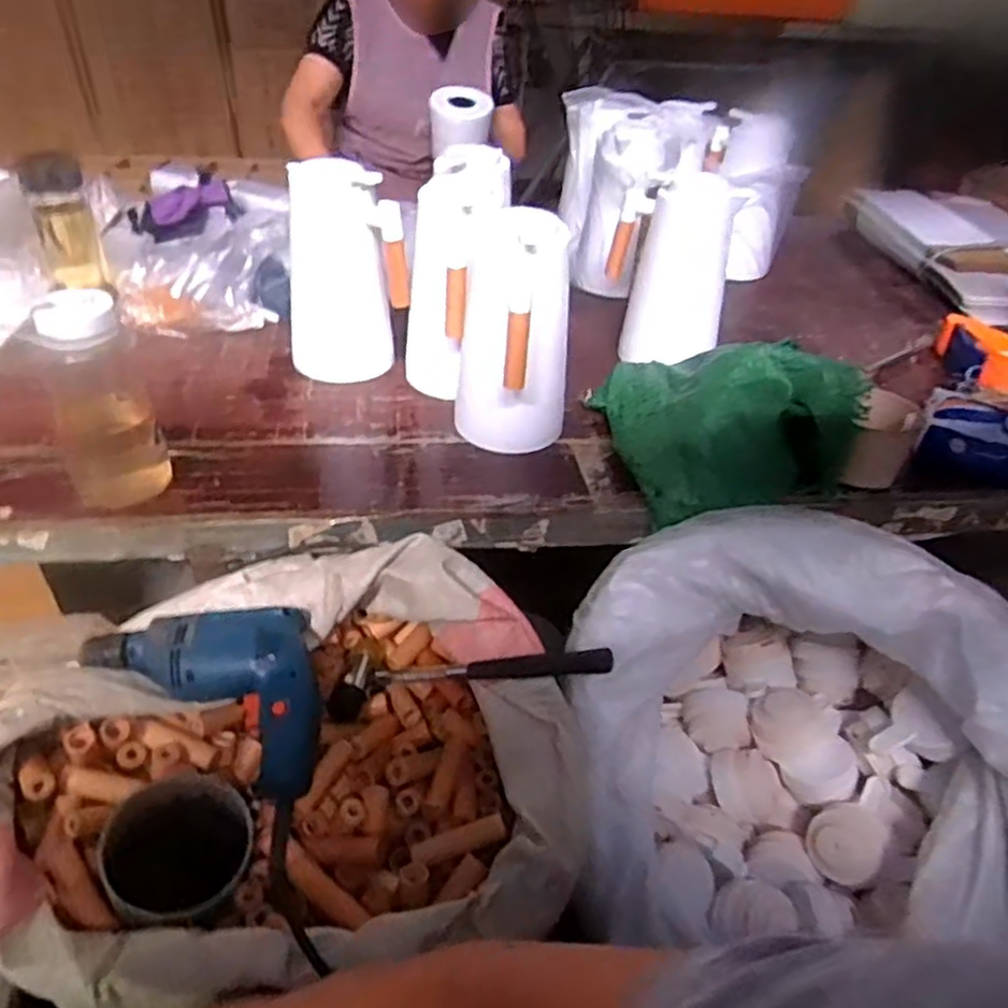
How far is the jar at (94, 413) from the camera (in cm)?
71.5
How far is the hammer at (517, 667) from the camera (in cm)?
70.5
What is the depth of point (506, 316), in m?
0.79
